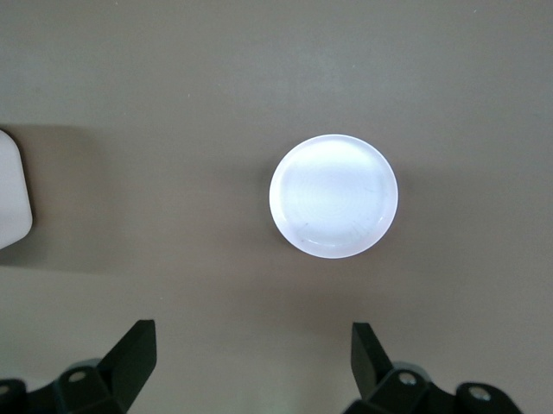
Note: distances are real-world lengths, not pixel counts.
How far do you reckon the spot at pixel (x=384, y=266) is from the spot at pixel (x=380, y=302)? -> 0.063 metres
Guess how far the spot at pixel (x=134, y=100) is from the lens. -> 0.510 metres
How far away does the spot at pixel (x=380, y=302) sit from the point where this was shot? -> 0.535 metres
